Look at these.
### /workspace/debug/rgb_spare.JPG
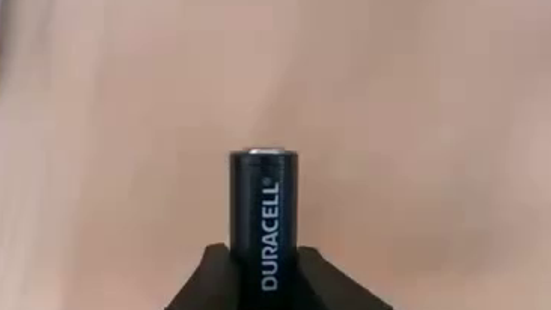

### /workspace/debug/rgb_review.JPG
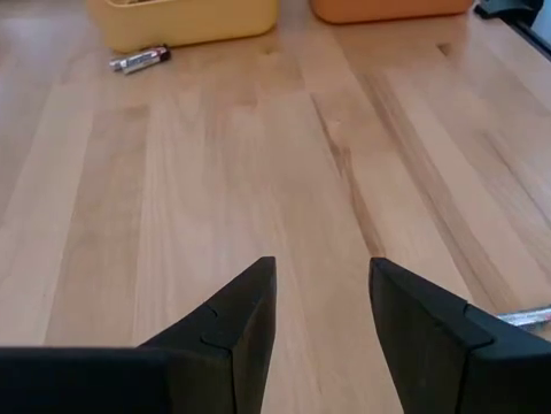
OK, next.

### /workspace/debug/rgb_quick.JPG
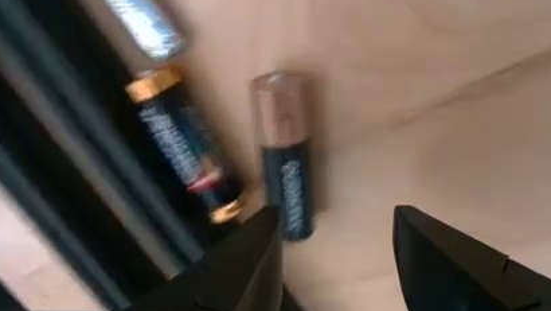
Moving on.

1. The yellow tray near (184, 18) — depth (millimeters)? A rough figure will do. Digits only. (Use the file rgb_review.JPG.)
364
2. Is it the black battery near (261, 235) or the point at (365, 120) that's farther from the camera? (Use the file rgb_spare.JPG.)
point at (365, 120)
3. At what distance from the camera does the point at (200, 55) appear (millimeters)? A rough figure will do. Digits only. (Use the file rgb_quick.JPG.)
124
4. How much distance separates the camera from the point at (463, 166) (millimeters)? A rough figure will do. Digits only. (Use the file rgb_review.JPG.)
263
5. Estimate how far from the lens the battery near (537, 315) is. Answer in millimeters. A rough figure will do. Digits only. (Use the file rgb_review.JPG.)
189
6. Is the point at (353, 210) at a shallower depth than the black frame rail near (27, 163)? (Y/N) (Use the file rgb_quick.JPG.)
Y
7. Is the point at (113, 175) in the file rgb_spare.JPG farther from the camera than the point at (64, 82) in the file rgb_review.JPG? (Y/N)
N
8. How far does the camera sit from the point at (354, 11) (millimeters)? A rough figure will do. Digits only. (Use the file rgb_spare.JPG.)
142
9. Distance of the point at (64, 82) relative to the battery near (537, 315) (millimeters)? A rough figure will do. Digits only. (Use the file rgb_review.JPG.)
423
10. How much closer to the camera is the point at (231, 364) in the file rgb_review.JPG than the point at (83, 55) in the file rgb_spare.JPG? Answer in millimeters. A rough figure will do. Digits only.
77
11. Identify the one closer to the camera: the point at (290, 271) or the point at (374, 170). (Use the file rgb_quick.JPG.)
point at (374, 170)
